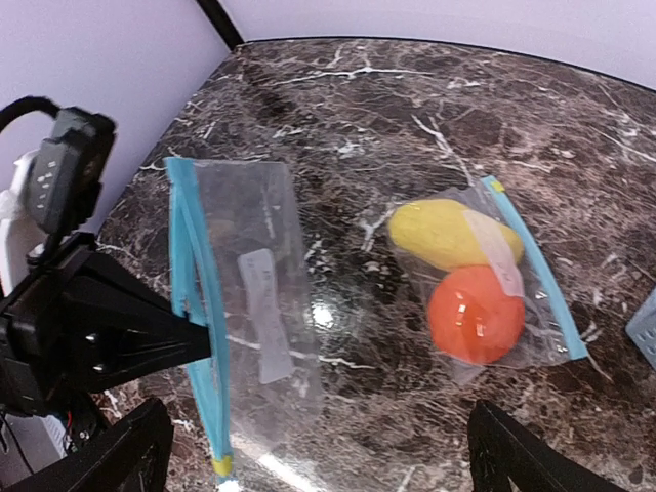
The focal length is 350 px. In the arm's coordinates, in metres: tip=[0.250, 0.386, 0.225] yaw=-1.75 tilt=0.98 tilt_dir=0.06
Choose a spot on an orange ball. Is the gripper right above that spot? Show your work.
Orange ball: at (477, 322)
Where the gripper would land: (404, 418)
Offset right in the picture ≈ 0.063 m
Offset up in the picture ≈ 0.060 m
Picture right, in the arm's axes = (cos(yaw), sin(yaw)) = (cos(-1.75), sin(-1.75)) = (-0.178, -0.984)
Picture up, in the arm's axes = (-sin(yaw), cos(yaw)) = (0.984, -0.178)
Move = offset right × picture right + offset up × picture up = 0.063 × (-0.178, -0.984) + 0.060 × (0.984, -0.178) = (0.048, -0.073) m
Goal = tip + move = (0.250, 0.386) + (0.048, -0.073) = (0.298, 0.313) m
Length of the move = √(0.048² + (-0.073)²) = 0.087 m
Lined up (within 0.02 m)? 0.087 ≥ 0.02, so no
